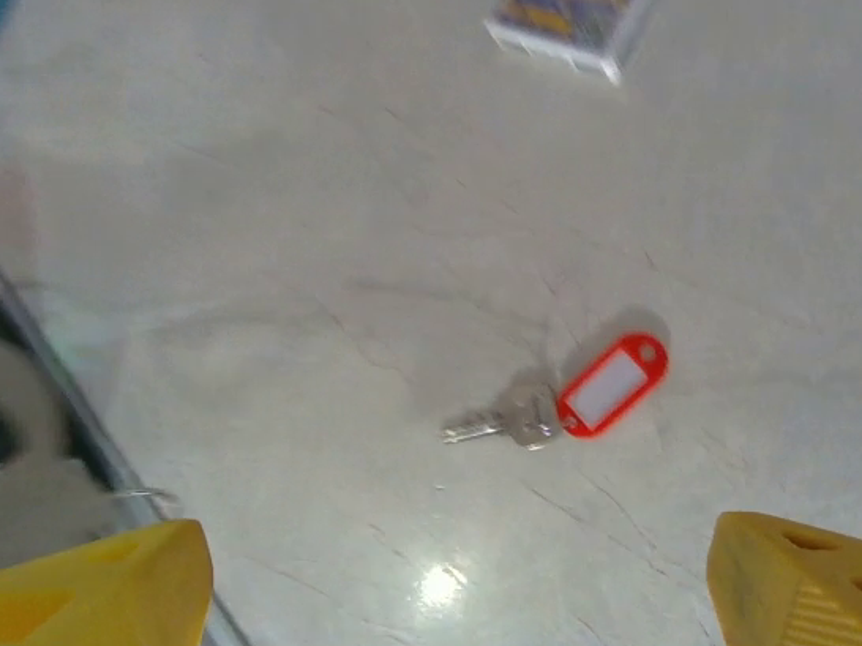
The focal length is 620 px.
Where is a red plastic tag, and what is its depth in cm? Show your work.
Position in the image: (632, 367)
Edge pixels: (564, 428), (659, 343)
Size in pixels = sqrt((659 - 564)^2 + (428 - 343)^2) = 127 px
Real size ≈ 4.9 cm
Distance = focal length * real size / size in pixels = 620 * 4.9 / 127 = 23.9 cm
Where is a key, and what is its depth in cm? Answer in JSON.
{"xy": [523, 414], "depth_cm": 25.1}
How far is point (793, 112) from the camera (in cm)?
22.1
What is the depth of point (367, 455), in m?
0.28
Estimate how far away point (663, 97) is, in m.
0.24
